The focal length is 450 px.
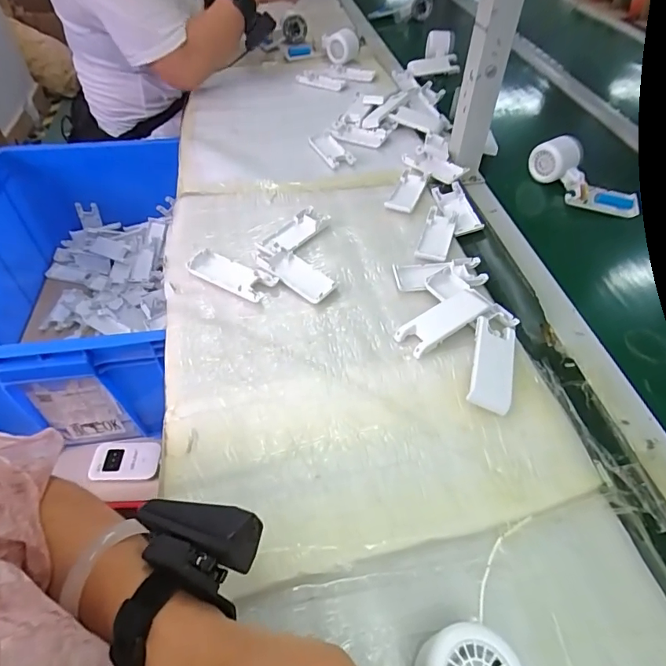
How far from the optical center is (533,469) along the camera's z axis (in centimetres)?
38.0

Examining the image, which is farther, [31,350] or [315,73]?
[315,73]

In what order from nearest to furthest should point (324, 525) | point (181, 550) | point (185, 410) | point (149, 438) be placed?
point (181, 550) < point (324, 525) < point (185, 410) < point (149, 438)

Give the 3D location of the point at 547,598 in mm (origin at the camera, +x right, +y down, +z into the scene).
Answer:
(154, 190, 322)

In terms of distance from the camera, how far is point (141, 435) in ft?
2.223

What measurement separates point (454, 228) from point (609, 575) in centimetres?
41.2

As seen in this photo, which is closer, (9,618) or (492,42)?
(9,618)

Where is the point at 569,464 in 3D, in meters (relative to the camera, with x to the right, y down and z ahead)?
(0.201, 0.112, 0.381)

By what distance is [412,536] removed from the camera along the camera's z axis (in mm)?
343

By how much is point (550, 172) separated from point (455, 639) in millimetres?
653

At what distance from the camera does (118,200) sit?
0.903 m

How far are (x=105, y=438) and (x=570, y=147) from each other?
0.818m

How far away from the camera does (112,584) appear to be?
261 mm

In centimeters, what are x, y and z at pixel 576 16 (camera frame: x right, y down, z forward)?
(80.4, -104.8, 148.2)

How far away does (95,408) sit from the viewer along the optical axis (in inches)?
24.13

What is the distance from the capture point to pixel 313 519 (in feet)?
1.132

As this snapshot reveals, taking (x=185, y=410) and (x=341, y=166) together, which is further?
(x=341, y=166)

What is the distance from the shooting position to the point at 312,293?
0.504 m

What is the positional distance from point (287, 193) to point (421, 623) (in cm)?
54.3

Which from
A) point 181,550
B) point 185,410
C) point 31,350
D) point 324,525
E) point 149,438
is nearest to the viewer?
point 181,550

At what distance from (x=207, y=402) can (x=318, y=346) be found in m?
0.124

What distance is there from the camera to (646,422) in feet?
1.374

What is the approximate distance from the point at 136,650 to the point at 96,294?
78.0 cm
